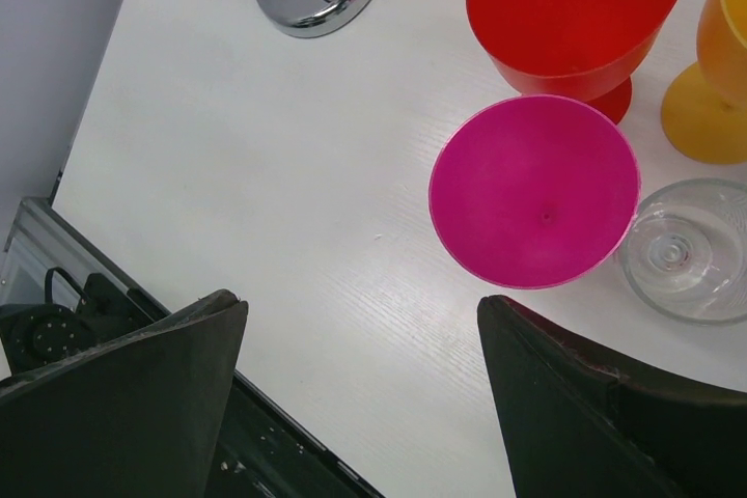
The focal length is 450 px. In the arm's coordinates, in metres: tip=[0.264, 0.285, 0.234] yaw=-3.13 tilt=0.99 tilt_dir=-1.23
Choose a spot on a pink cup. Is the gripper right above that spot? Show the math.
Pink cup: at (534, 184)
Spot straight below the gripper: (492, 280)
Error right in the picture ≈ 0.042 m
Error up in the picture ≈ 0.061 m
Picture right, in the arm's axes = (cos(yaw), sin(yaw)) = (cos(-3.13), sin(-3.13)) = (-1.000, -0.012)
Picture up, in the arm's axes = (-sin(yaw), cos(yaw)) = (0.012, -1.000)
Move = error right × picture right + error up × picture up = 0.042 × (-1.000, -0.012) + 0.061 × (0.012, -1.000) = (-0.041, -0.062) m
Target = tip + move = (0.264, 0.285) + (-0.041, -0.062) = (0.223, 0.223) m
Length of the move = √((-0.041)² + (-0.062)²) = 0.074 m
Lined up (within 0.02 m)? 0.074 ≥ 0.02, so no
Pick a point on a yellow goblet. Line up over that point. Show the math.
Yellow goblet: at (736, 104)
Spot straight below the gripper: (492, 280)
Error right in the picture ≈ 0.131 m
Error up in the picture ≈ 0.085 m
Picture right, in the arm's axes = (cos(yaw), sin(yaw)) = (cos(-3.13), sin(-3.13)) = (-1.000, -0.012)
Picture up, in the arm's axes = (-sin(yaw), cos(yaw)) = (0.012, -1.000)
Move = error right × picture right + error up × picture up = 0.131 × (-1.000, -0.012) + 0.085 × (0.012, -1.000) = (-0.130, -0.087) m
Target = tip + move = (0.264, 0.285) + (-0.130, -0.087) = (0.134, 0.198) m
Length of the move = √((-0.130)² + (-0.087)²) = 0.156 m
Lined up before the move (within 0.02 m)? 0.156 ≥ 0.02, so no
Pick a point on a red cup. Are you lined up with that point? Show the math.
Red cup: at (568, 47)
Spot straight below the gripper: (492, 280)
Error right in the picture ≈ 0.061 m
Error up in the picture ≈ 0.140 m
Picture right, in the arm's axes = (cos(yaw), sin(yaw)) = (cos(-3.13), sin(-3.13)) = (-1.000, -0.012)
Picture up, in the arm's axes = (-sin(yaw), cos(yaw)) = (0.012, -1.000)
Move = error right × picture right + error up × picture up = 0.061 × (-1.000, -0.012) + 0.140 × (0.012, -1.000) = (-0.059, -0.141) m
Target = tip + move = (0.264, 0.285) + (-0.059, -0.141) = (0.205, 0.144) m
Length of the move = √((-0.059)² + (-0.141)²) = 0.153 m
Lined up (within 0.02 m)? 0.153 ≥ 0.02, so no
